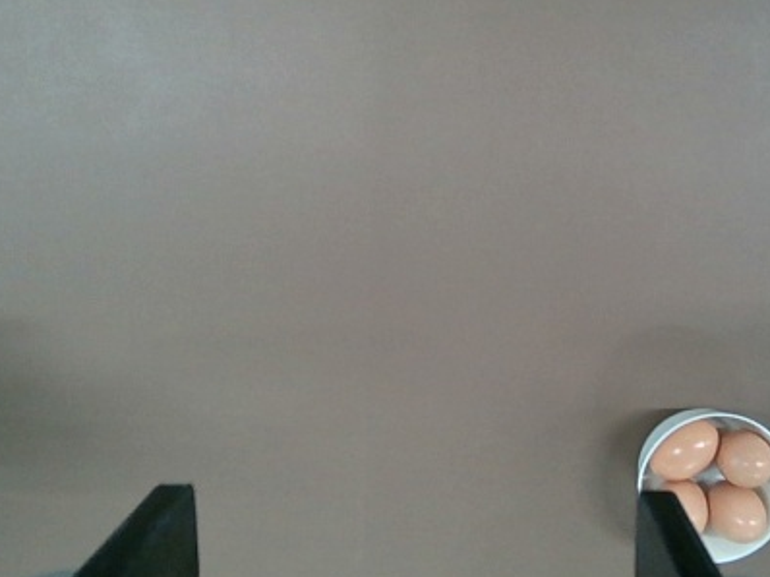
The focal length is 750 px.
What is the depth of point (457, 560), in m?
0.61
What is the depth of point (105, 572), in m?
0.12
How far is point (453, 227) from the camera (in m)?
0.58
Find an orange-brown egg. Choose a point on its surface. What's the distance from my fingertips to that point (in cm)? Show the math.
Where the fingertips would meet: pixel (423, 506), depth ~ 16.4 cm
Orange-brown egg: pixel (736, 510), depth ~ 56.3 cm
Forward = object depth - fingertip depth = 56.3 - 16.4 = 39.9 cm
Right of the fingertips ~ 21.0 cm
Down from the fingertips ~ 14.9 cm
Distance = sqrt(forward**2 + right**2 + down**2) = sqrt(39.9**2 + 21.0**2 + 14.9**2) = 47.5 cm
